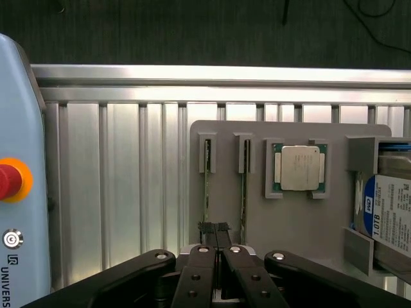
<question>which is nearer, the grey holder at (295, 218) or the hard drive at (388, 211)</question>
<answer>the hard drive</answer>
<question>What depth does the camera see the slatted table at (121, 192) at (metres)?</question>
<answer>0.260 metres</answer>
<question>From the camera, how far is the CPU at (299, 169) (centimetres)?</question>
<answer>24.2 centimetres</answer>
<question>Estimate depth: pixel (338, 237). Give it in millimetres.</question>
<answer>261 millimetres</answer>
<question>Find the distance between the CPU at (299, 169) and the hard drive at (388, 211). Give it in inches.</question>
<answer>3.1 inches</answer>
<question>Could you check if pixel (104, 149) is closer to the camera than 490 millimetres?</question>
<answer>yep</answer>
